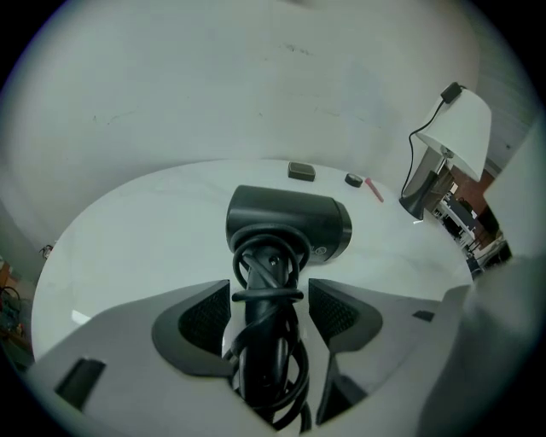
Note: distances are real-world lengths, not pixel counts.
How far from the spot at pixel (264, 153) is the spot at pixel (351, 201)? 27.2 cm.
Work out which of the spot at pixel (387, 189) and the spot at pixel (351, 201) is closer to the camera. The spot at pixel (351, 201).
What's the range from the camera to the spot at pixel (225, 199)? 22.1 cm.
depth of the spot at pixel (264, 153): 35.8 cm.
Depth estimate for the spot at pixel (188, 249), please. 14.9 cm.
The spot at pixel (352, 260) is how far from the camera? 16.7 cm.
